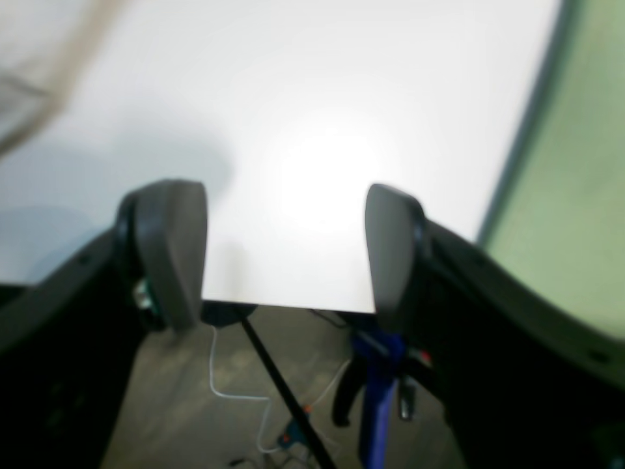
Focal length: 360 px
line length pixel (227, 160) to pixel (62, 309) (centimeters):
9.3
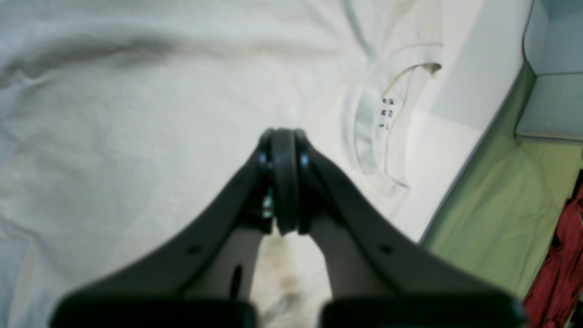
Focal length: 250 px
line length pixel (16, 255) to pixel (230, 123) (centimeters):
16.0
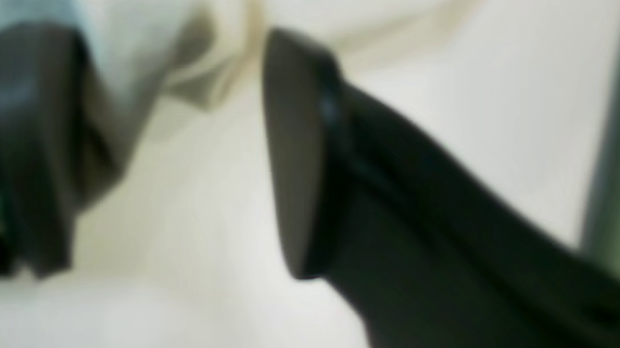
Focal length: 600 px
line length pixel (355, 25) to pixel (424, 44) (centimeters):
3.1
